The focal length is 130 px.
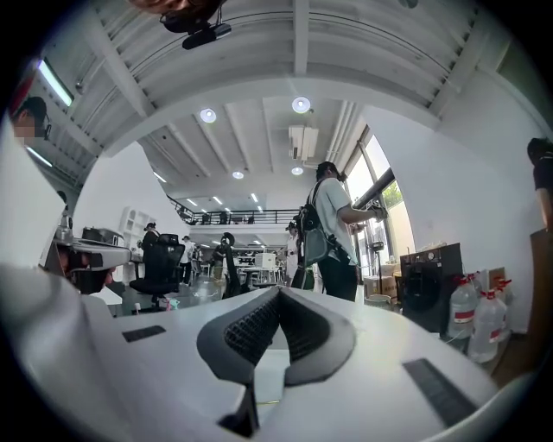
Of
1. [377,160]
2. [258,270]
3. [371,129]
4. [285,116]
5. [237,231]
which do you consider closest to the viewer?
[258,270]

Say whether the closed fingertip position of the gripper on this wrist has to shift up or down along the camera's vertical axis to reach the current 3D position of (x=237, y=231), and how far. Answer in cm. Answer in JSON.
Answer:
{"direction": "down", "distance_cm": 39.1}

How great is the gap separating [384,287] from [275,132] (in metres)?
6.332

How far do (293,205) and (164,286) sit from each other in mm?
6343

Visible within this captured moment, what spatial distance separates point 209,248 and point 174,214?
313.5 cm

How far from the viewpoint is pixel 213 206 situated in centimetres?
739.7

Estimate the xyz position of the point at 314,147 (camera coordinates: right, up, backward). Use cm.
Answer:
(145.6, 309.5, -479.4)

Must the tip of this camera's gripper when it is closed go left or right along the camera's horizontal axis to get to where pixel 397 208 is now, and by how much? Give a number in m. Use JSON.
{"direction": "right", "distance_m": 2.789}

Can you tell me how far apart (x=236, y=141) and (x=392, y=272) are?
731.8 centimetres

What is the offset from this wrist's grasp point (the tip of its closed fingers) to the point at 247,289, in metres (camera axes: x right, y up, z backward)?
(-0.348, -0.696, -1.257)

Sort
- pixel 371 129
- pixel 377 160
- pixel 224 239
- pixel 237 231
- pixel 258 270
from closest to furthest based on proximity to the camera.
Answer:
pixel 224 239 < pixel 258 270 < pixel 371 129 < pixel 377 160 < pixel 237 231

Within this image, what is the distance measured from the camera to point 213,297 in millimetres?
2678

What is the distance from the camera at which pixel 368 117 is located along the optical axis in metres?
2.477

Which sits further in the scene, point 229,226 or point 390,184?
point 229,226

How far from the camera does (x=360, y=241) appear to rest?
13.479 feet

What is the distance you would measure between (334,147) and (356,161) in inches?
37.45

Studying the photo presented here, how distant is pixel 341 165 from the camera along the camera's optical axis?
15.852ft

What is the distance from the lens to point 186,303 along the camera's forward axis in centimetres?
197.8

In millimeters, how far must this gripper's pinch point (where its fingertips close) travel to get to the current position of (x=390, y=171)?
3752

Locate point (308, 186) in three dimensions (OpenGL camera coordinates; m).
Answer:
(1.611, 2.025, -7.060)

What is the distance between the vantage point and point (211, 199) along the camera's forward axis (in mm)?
7315

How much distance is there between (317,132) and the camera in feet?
13.661

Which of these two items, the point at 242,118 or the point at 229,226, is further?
the point at 229,226

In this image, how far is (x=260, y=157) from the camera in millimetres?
6406

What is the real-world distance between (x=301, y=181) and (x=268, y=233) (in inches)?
135.64

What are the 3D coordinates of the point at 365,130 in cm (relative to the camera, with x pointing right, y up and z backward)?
(275.3, 293.9, -319.6)

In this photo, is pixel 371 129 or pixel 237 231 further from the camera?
pixel 237 231
